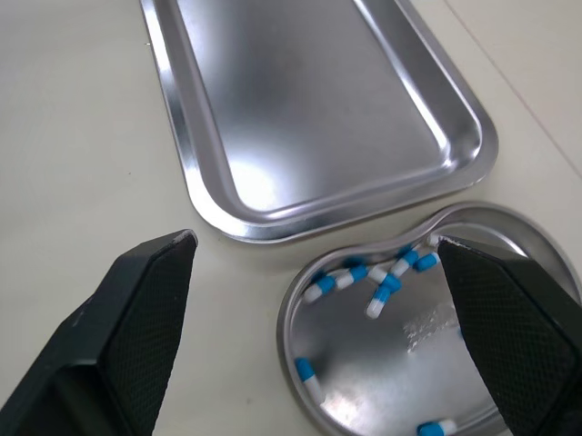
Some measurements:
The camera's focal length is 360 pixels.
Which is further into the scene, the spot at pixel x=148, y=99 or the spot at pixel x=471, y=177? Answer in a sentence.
Comparing the spot at pixel x=471, y=177 and the spot at pixel x=148, y=99, the more distant object is the spot at pixel x=148, y=99.
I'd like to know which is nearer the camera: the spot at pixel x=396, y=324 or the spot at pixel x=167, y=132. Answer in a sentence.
Of the spot at pixel x=396, y=324 and the spot at pixel x=167, y=132, the lower depth value goes to the spot at pixel x=396, y=324.
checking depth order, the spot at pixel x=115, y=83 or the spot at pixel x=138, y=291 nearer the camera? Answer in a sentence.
Comparing the spot at pixel x=115, y=83 with the spot at pixel x=138, y=291, the nearer to the camera is the spot at pixel x=138, y=291.
